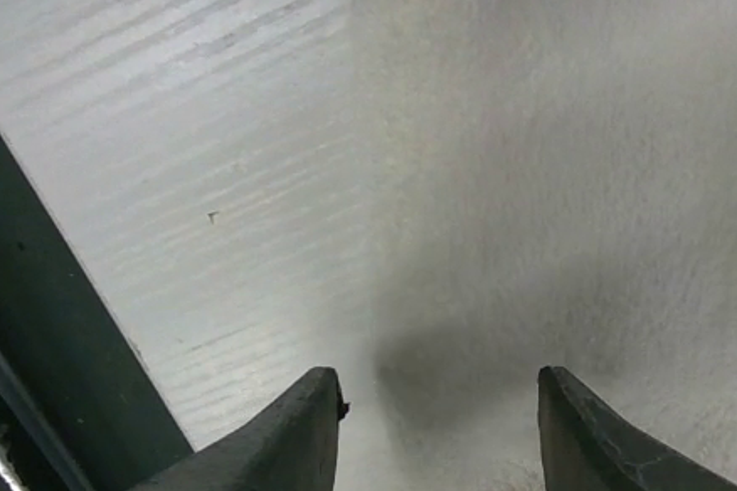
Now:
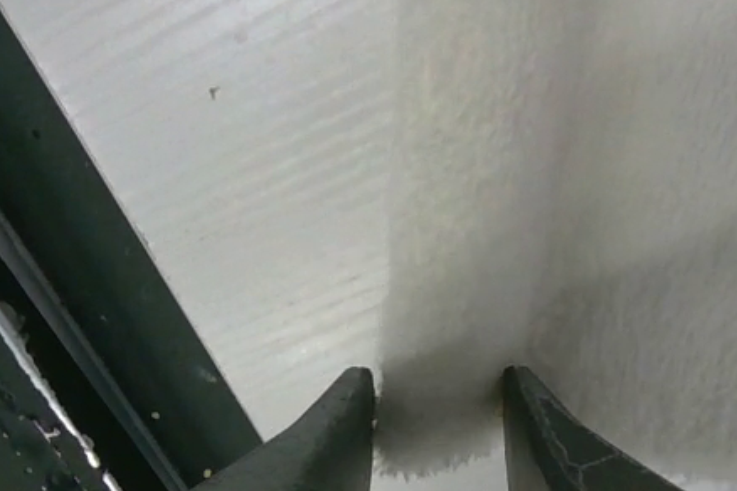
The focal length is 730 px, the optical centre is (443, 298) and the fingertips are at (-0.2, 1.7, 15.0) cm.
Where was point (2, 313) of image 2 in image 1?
out of view
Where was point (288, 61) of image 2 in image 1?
[283, 192]
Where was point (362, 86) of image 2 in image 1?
[350, 213]
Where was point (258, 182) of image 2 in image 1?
[251, 294]
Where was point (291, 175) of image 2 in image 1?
[284, 289]
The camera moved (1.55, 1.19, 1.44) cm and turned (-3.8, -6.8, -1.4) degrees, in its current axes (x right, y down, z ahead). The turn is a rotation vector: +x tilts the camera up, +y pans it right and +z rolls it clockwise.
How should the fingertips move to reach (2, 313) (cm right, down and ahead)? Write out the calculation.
Match in image 1: out of view, so can't triangulate
Depth ≈ 17.3 cm
Right of the camera ≈ -10.6 cm
Down from the camera ≈ 0.4 cm
From the fingertips = (right, down, depth) - fingertips = (-10.6, 0.4, 17.3) - (-0.2, 1.7, 15.0) = (-10.4, -1.3, 2.3) cm
Would the fingertips close on that exact spot? no
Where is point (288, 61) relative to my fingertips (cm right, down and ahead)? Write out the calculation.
Match in image 1: (283, 192)
Lens distortion: small
Without the rotation = (283, 192) rotated by (3.8, 6.8, 1.4) degrees = (374, 142)
Shift in x = 374 - 288 = 86 px
Pixels from centre = 374 - 443 = -69 px
Depth = (focal length × move right - pixels from centre × move ahead) / shift = (730 × 1.55 - (-69) × 1.44) / 86 = (1131.5 - (-99.36)) / 86 = 1230.86 / 86 = 14.3 cm
Right of the camera = (x - centre x) × depth / focal length = (288 - 443) × 14.3 / 730 = -3.0 cm
Down from the camera = (y - centre y) × depth / focal length = (61 - 298) × 14.3 / 730 = -4.6 cm
From the fingertips = (right, down, depth) - fingertips = (-3.0, -4.6, 14.3) - (-0.2, 1.7, 15.0) = (-2.8, -6.3, -0.7) cm
Would the fingertips close on that exact spot? no
